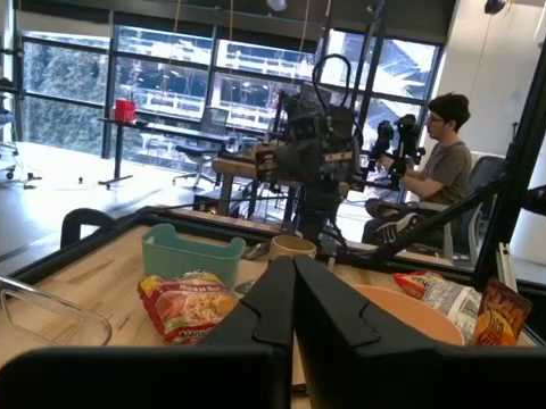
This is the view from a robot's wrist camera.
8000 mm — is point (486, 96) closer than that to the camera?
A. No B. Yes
B
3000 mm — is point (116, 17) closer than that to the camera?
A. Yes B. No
B
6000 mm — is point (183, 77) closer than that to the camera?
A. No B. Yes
B
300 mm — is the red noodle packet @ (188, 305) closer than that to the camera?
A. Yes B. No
B
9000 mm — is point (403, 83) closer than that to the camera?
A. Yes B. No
A
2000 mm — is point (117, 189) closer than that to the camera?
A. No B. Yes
A
